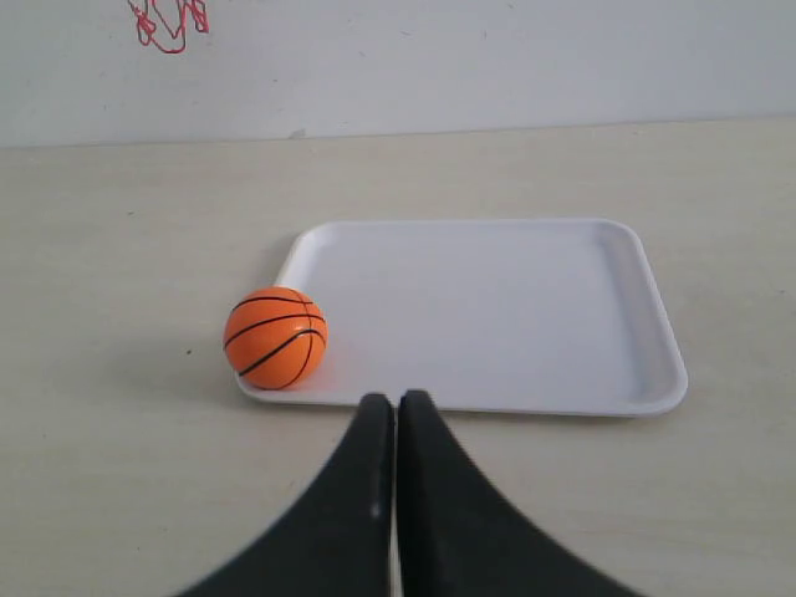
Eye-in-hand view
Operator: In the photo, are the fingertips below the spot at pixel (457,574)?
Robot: no
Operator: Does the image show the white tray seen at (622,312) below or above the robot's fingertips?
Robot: above
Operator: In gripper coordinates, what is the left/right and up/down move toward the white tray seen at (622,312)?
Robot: right 14.7 cm, then down 8.8 cm
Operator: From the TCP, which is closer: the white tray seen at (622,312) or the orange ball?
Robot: orange ball
